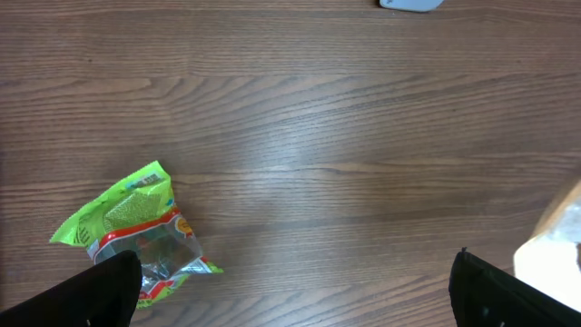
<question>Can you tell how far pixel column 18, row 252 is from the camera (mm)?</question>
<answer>336 millimetres, roughly.</answer>
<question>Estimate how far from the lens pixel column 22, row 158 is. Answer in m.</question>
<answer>0.341 metres from the camera.</answer>
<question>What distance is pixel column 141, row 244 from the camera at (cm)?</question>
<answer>About 30.2 centimetres from the camera.</answer>
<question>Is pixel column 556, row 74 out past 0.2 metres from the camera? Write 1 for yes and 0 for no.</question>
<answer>1</answer>
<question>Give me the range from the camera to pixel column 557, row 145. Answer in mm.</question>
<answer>About 450 millimetres.</answer>
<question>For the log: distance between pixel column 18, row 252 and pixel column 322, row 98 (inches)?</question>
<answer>Straight line: 16.1 inches.</answer>
